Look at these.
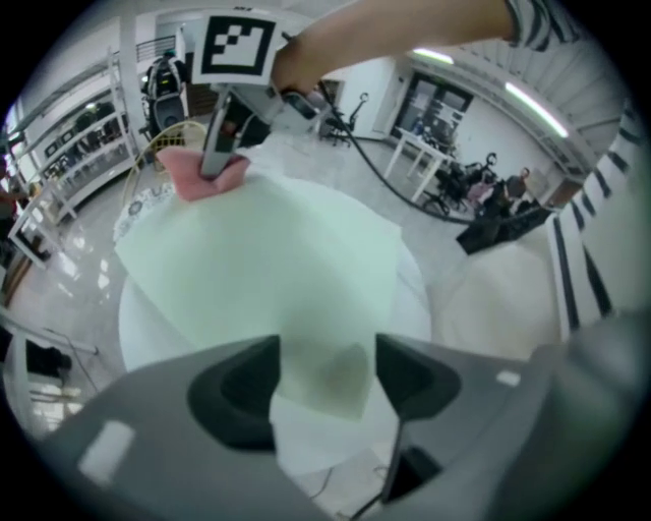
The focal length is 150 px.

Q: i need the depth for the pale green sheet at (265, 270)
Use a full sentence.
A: The pale green sheet at (265, 270) appears at a camera distance of 4.5 inches.
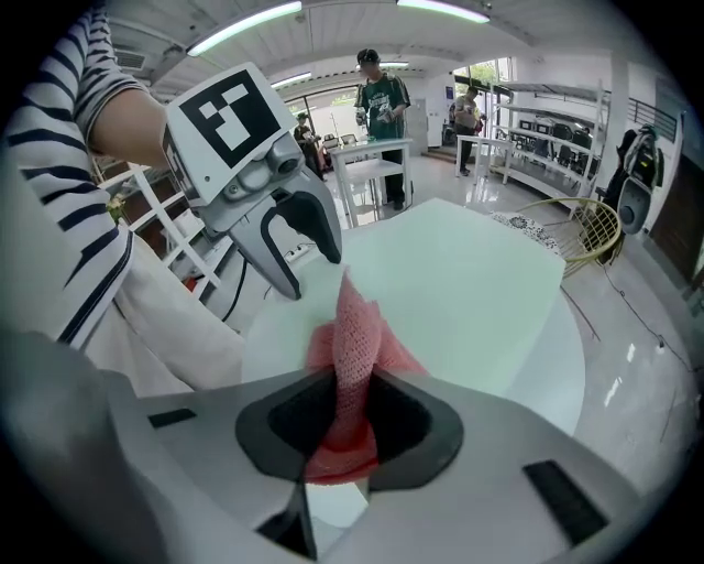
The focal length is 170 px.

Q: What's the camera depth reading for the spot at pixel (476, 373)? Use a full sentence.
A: The distance between the camera and the spot at pixel (476, 373) comes out to 4.4 inches.
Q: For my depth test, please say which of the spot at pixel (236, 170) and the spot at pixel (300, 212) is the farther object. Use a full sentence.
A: Seen from the camera, of the spot at pixel (236, 170) and the spot at pixel (300, 212) the further one is the spot at pixel (300, 212).
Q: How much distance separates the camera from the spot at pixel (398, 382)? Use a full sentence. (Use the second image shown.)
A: The spot at pixel (398, 382) has a depth from the camera of 3.0 inches.
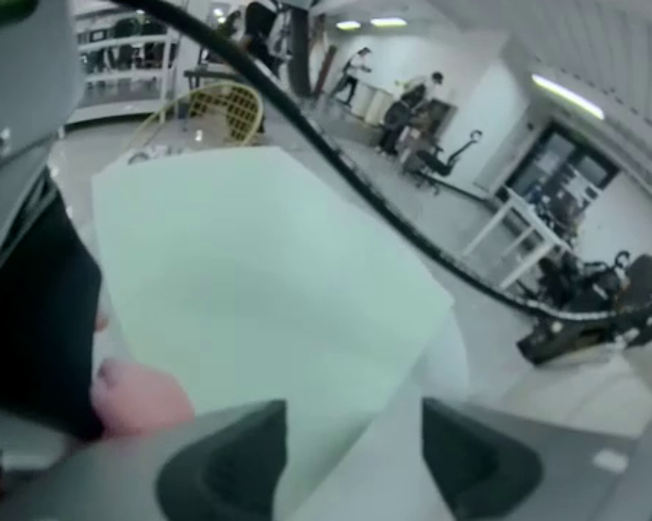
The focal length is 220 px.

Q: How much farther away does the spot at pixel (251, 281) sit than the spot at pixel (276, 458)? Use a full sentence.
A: With the spot at pixel (276, 458) set to zero depth, the spot at pixel (251, 281) sits at 3.1 inches.
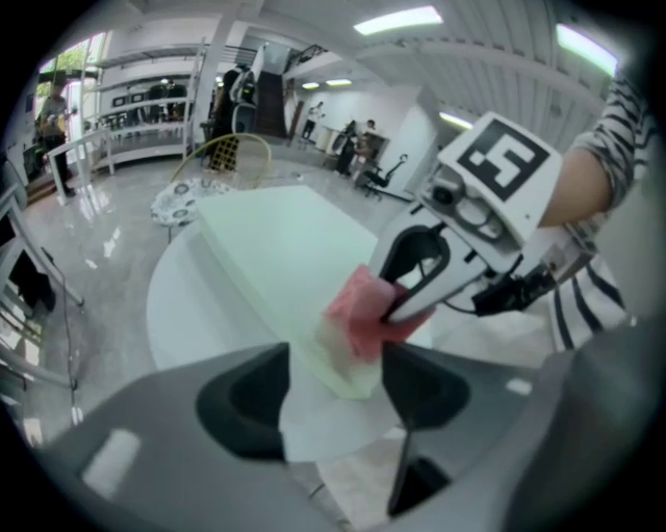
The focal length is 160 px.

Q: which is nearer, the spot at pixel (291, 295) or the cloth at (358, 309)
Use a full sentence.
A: From the camera's viewpoint, the closer of the spot at pixel (291, 295) and the cloth at (358, 309) is the cloth at (358, 309).
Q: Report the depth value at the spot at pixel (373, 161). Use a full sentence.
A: From the viewpoint of this photo, the spot at pixel (373, 161) is 119.5 inches away.
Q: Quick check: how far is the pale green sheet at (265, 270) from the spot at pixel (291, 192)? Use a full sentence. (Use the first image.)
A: A straight line from the pale green sheet at (265, 270) to the spot at pixel (291, 192) would be 5.5 inches long.
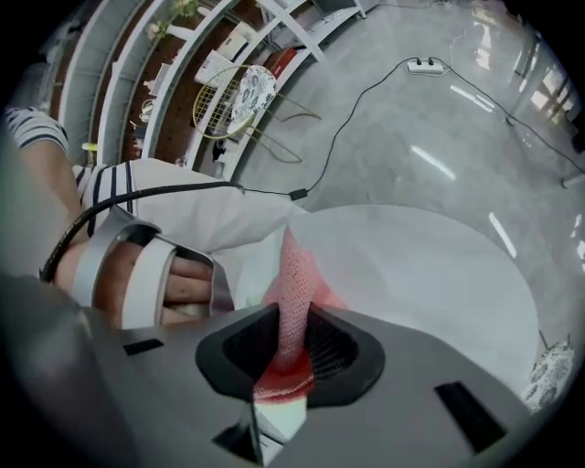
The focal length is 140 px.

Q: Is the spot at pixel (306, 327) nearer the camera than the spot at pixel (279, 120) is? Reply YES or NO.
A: YES
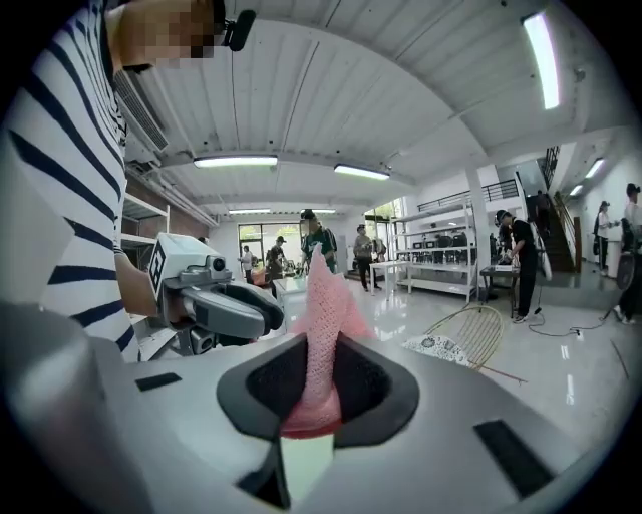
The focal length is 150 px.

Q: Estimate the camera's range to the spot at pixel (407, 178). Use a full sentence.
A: The camera sees the spot at pixel (407, 178) at a depth of 120.5 inches.
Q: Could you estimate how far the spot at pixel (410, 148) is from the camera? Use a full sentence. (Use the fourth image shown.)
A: The spot at pixel (410, 148) sits 117.8 inches from the camera.
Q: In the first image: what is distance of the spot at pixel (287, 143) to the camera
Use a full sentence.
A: The estimated depth of the spot at pixel (287, 143) from the camera is 85.5 inches.
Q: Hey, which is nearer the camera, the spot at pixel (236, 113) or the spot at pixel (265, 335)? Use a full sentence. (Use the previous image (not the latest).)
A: Weighing the spot at pixel (236, 113) against the spot at pixel (265, 335) for camera distance, the nearer is the spot at pixel (265, 335).
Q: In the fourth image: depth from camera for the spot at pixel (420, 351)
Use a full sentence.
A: The distance between the lens and the spot at pixel (420, 351) is 2.5 inches.
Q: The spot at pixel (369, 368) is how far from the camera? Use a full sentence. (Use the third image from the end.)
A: The camera is separated from the spot at pixel (369, 368) by 5.1 inches.
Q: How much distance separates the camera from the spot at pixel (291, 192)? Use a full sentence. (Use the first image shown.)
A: The scene depth at the spot at pixel (291, 192) is 8.1 inches.
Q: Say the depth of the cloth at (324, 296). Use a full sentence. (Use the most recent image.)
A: The distance between the lens and the cloth at (324, 296) is 3.8 inches.
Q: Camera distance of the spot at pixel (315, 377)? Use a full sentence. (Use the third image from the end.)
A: The depth of the spot at pixel (315, 377) is 5.8 inches.
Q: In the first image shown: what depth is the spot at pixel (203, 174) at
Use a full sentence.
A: The spot at pixel (203, 174) lies at roughly 5.7 inches from the camera.
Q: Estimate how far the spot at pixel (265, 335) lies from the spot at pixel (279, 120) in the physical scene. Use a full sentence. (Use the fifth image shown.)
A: The segment joining the spot at pixel (279, 120) and the spot at pixel (265, 335) has a length of 58.5 inches.
